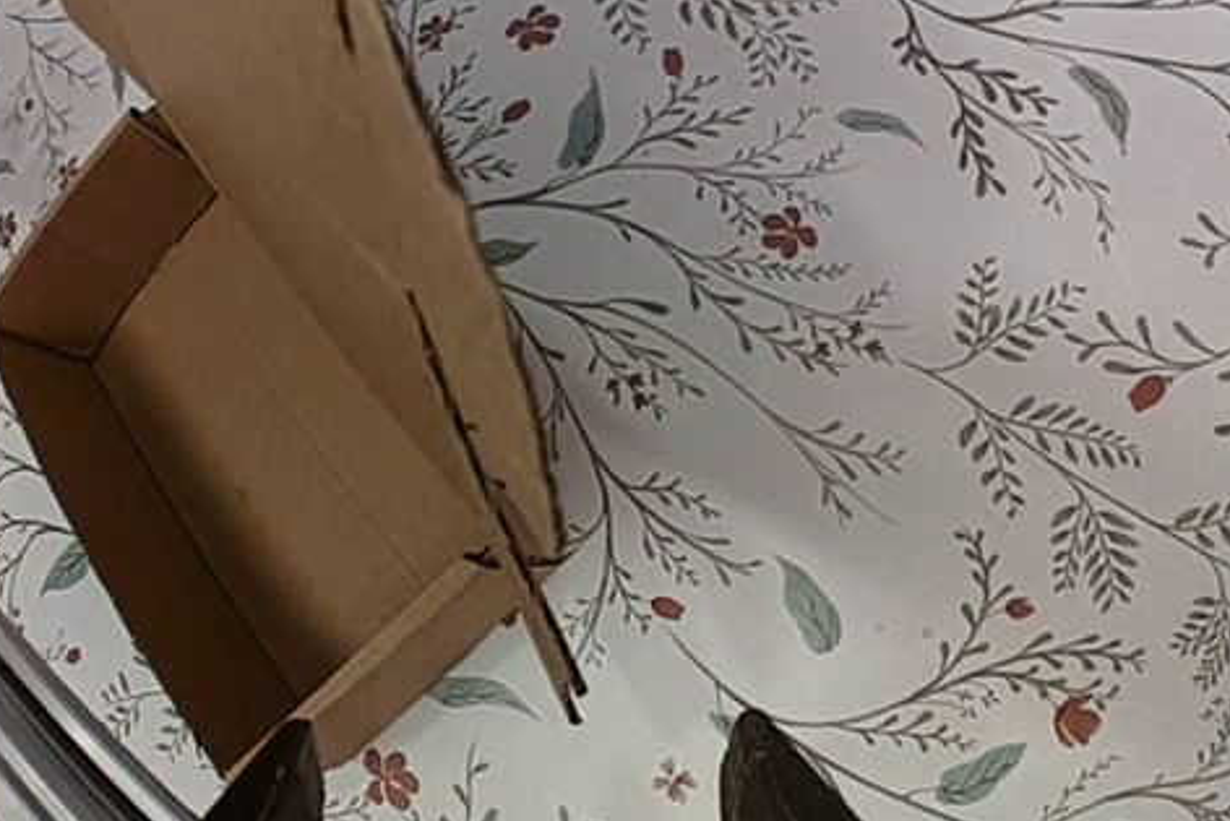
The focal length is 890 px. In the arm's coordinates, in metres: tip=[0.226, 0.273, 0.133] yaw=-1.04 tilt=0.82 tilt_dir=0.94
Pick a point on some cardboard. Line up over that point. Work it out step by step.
Cardboard: at (254, 345)
Going straight down, the gripper lands at: (718, 651)
Offset right in the image ≈ -0.141 m
Offset up in the image ≈ 0.094 m
Image right, in the arm's axes = (cos(yaw), sin(yaw)) = (cos(-1.04), sin(-1.04)) = (0.506, -0.862)
Image up, in the arm's axes = (-sin(yaw), cos(yaw)) = (0.862, 0.506)
Move = offset right × image right + offset up × image up = -0.141 × (0.506, -0.862) + 0.094 × (0.862, 0.506) = (0.010, 0.169) m
Target = tip + move = (0.226, 0.273) + (0.010, 0.169) = (0.236, 0.442) m
Length of the move = √(0.010² + 0.169²) = 0.169 m
Lined up to begin with (within 0.02 m)? 0.169 ≥ 0.02, so no
